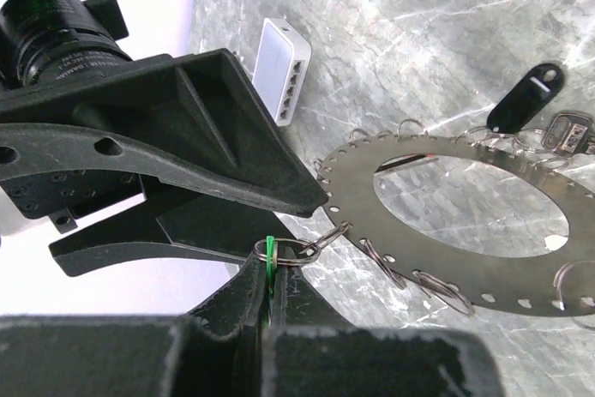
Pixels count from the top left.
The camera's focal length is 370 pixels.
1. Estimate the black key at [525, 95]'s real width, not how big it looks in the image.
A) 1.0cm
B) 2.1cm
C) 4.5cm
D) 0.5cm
B
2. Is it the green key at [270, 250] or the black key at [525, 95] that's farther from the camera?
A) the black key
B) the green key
A
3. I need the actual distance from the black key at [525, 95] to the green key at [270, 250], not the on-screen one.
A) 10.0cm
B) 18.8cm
B
